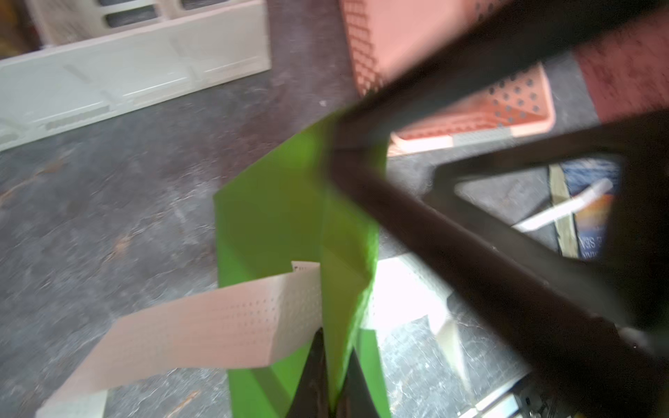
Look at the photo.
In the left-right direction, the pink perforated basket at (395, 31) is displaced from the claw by 9.0 cm right.
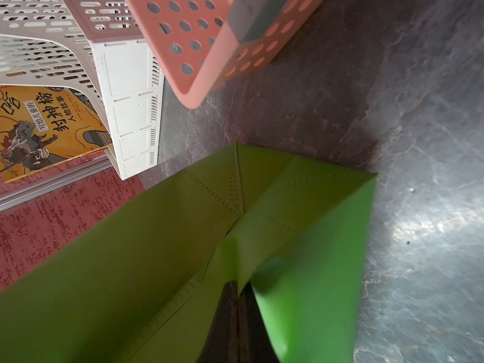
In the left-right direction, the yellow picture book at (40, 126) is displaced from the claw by 31.6 cm left.
